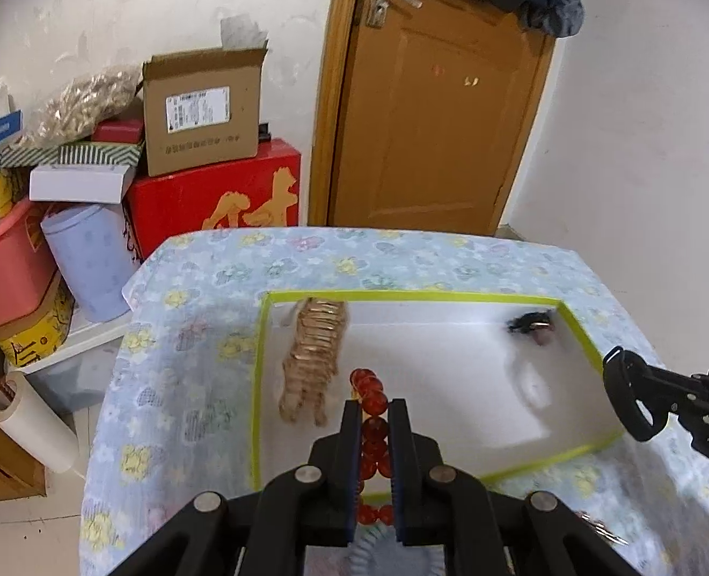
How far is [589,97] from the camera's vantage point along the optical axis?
0.91 meters

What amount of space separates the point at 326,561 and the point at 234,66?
29.13 inches

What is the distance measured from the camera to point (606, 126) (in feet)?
2.91

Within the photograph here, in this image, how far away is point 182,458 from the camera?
166mm

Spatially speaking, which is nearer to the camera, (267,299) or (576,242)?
(267,299)

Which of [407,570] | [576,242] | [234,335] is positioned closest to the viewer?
[407,570]

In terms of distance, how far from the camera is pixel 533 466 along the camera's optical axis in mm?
158

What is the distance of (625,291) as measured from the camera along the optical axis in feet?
3.15

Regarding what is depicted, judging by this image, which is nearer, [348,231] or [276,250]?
[276,250]

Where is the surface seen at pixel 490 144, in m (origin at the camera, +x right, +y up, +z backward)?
(0.515, 0.570, -1.120)

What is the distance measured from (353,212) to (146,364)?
2.939 feet

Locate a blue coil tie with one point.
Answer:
(394,573)

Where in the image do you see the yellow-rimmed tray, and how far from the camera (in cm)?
(257,384), 18.6 cm

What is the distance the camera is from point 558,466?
181 millimetres

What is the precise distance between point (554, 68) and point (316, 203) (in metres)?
1.16

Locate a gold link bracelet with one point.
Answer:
(314,363)

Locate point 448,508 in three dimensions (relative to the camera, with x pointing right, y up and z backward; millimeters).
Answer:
(20, -47, -58)

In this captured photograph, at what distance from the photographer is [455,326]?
0.28 meters

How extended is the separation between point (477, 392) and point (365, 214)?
90.3 cm

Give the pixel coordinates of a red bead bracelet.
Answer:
[370,389]

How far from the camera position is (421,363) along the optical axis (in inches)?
9.78
